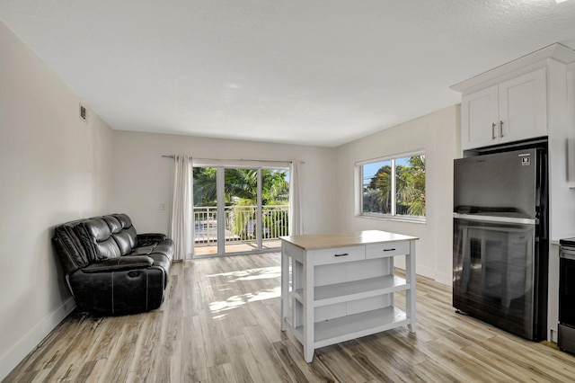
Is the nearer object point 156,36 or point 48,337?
point 156,36

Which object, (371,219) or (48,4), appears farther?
(371,219)

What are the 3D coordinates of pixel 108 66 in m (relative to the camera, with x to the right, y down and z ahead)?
(-1.72, -1.20, 2.58)

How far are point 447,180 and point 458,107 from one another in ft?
3.24

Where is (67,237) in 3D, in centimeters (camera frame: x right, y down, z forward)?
(-221, 47, 270)

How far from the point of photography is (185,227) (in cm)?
533

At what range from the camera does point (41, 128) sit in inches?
97.6

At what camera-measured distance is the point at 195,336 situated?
2.46 m

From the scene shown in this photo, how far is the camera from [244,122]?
447 centimetres

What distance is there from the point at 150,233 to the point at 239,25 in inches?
163

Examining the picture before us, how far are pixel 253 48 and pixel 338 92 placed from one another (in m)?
1.29

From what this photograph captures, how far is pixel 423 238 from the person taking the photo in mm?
4180

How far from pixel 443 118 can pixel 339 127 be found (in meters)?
1.62

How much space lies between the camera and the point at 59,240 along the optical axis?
2.66 metres

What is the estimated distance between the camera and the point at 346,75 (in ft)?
9.04

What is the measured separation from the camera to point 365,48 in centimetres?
226

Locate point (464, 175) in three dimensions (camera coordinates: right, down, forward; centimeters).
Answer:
(188, -17, 285)

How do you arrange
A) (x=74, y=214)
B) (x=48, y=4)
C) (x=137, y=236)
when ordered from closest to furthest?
1. (x=48, y=4)
2. (x=74, y=214)
3. (x=137, y=236)

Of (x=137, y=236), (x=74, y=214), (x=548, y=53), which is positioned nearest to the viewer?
(x=548, y=53)

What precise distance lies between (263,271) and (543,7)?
4.36 m

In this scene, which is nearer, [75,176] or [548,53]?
[548,53]

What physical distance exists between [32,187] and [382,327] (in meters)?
3.27

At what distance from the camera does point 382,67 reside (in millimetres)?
2609
